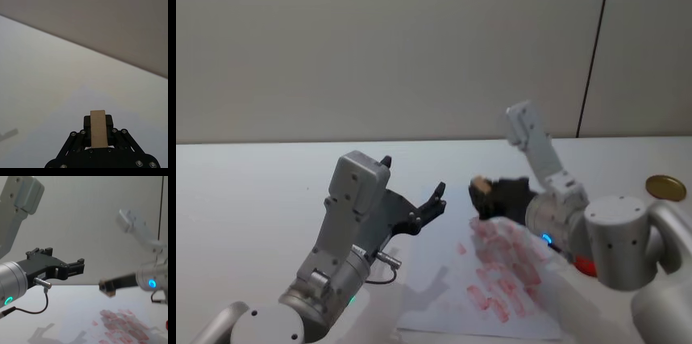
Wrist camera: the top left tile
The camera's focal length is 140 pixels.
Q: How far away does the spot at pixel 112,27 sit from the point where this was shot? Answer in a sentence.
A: Along the camera's viewing axis, the spot at pixel 112,27 is 348 millimeters out.
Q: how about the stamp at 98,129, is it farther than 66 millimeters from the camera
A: yes
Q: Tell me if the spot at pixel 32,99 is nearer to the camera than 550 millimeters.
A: yes
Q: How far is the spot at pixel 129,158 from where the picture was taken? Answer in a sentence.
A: The camera sees the spot at pixel 129,158 at a depth of 101 millimeters.
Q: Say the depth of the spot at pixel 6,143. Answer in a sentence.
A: From the viewpoint of this photo, the spot at pixel 6,143 is 240 millimeters away.
